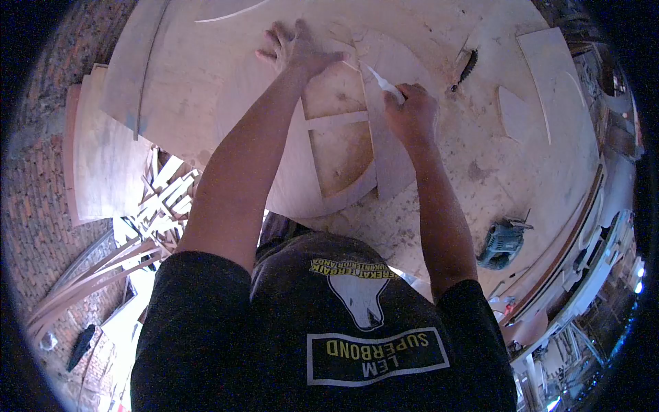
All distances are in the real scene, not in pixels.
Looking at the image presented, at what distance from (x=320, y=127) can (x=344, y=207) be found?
0.193 meters

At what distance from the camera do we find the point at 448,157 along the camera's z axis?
0.448 metres

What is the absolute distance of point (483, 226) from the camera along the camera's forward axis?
532mm

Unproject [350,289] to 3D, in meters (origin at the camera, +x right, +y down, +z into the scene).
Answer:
(0.028, 0.098, 0.240)

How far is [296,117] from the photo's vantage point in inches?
16.06

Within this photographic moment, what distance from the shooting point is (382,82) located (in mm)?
338

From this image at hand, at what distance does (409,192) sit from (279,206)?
1.022 ft

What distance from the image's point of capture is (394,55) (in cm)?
34.5

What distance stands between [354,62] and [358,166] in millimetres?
233

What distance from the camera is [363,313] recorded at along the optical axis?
0.212 metres

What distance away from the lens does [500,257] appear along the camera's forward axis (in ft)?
1.733

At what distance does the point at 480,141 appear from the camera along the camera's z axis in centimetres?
42.7

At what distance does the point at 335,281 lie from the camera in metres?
0.247

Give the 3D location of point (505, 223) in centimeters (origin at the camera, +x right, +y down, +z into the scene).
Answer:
(56.1, 4.8, 48.7)

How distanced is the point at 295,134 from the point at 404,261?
454mm

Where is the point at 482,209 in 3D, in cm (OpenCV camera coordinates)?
(47.0, 0.5, 51.2)
